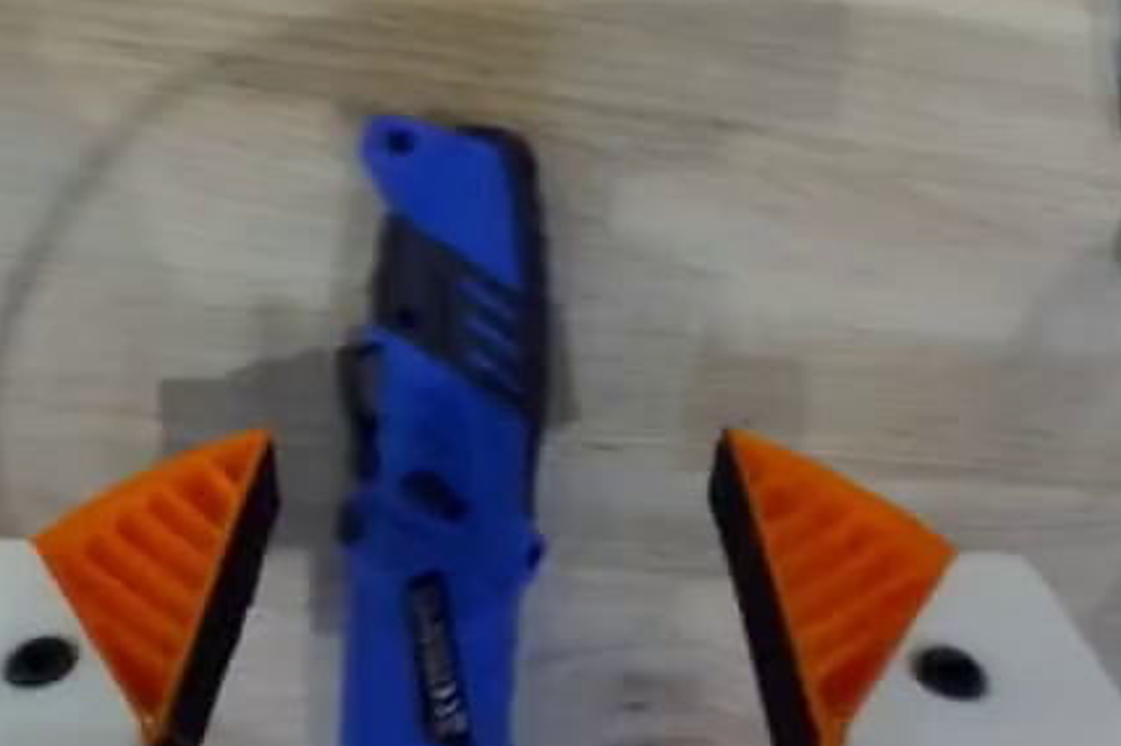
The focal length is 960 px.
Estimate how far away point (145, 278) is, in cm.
25.1
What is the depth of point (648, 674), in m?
0.300
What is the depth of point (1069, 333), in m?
0.305
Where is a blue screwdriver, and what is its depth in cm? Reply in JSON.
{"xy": [443, 467], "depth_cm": 23.4}
